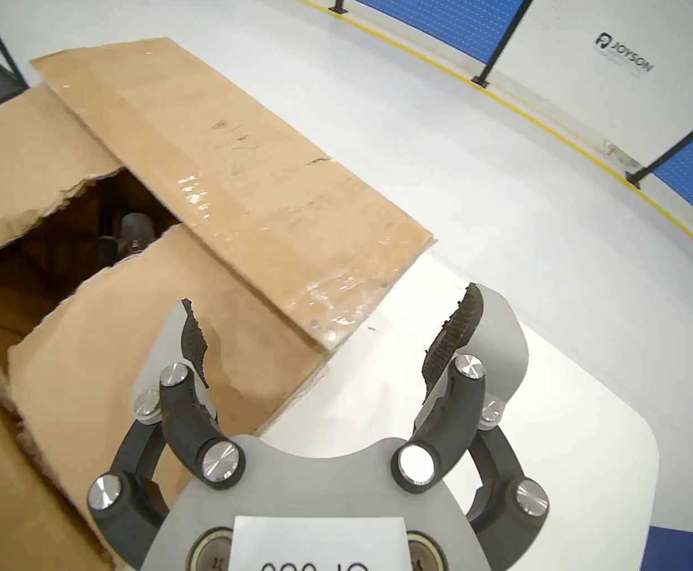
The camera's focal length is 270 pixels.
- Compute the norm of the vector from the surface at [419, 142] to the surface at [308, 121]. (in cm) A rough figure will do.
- 66 cm
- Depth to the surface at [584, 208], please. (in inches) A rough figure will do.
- 67 in
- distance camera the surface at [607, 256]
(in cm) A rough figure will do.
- 157 cm
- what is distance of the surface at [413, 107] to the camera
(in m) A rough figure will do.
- 1.73 m
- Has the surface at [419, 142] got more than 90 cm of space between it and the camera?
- yep
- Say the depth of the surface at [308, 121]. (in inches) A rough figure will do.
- 56 in
